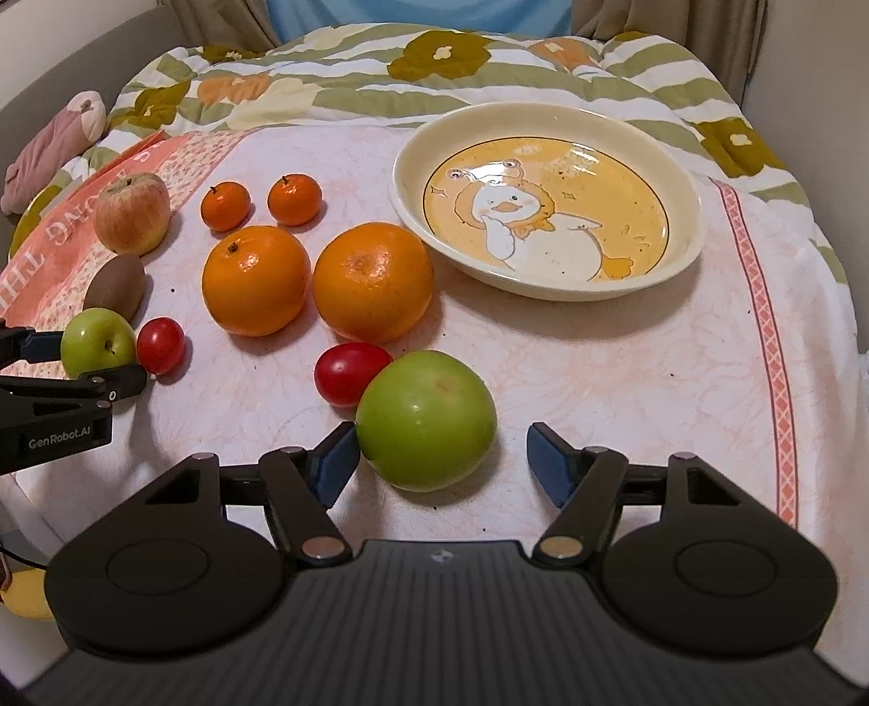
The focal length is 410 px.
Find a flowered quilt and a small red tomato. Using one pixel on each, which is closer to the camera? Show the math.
Flowered quilt: at (435, 55), depth ≈ 77.5 cm
Small red tomato: at (351, 380), depth ≈ 16.4 cm
Comparison: 16.4 < 77.5
Answer: small red tomato
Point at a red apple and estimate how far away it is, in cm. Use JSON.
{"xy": [132, 213], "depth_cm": 22.2}
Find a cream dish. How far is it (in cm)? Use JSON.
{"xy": [685, 181], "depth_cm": 21.5}
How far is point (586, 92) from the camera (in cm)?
65.1
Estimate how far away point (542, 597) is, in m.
0.046
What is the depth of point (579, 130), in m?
0.270
